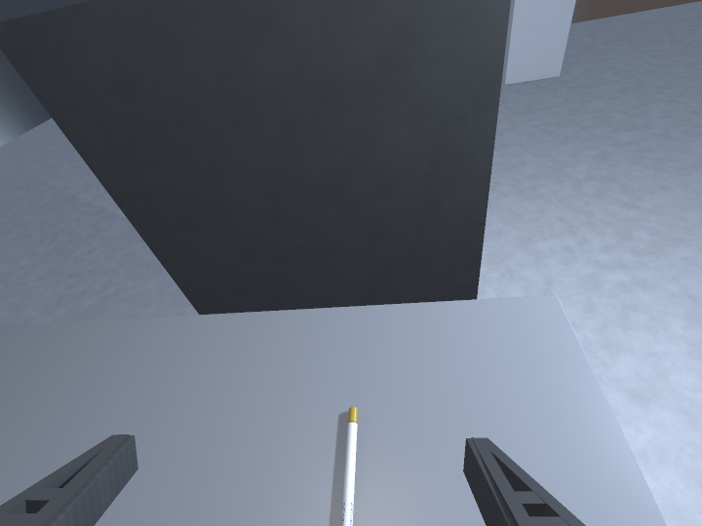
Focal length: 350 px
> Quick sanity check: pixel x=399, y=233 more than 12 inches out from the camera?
yes
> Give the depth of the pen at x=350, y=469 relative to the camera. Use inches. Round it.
approximately 10 inches
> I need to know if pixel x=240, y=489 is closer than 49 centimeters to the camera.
yes
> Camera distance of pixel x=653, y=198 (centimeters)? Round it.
approximately 151 centimeters
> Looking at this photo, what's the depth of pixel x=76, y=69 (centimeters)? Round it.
approximately 54 centimeters
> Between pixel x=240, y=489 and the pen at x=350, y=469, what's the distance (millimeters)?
approximately 89 millimeters
